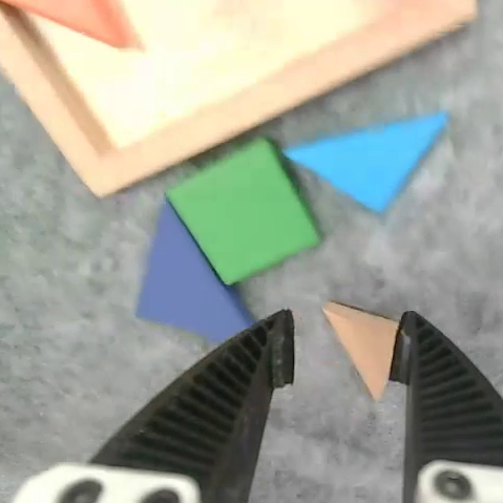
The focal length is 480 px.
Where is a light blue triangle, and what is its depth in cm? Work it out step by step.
Position in the image: (375, 163)
Opposite edges: (364, 130), (385, 210)
Size in pixels = sqrt((385 - 364)^2 + (210 - 130)^2) = 83 px
Real size ≈ 2.6 cm
Depth = focal length * real size / size in pixels = 480 * 2.6 / 83 = 15.0 cm
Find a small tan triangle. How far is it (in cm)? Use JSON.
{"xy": [364, 338], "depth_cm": 17.6}
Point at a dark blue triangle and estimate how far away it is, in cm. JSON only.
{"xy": [186, 284], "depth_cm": 16.6}
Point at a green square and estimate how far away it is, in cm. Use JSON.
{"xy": [244, 210], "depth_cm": 15.5}
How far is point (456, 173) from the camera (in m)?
0.158
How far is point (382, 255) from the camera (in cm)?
17.1
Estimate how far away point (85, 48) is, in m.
0.140
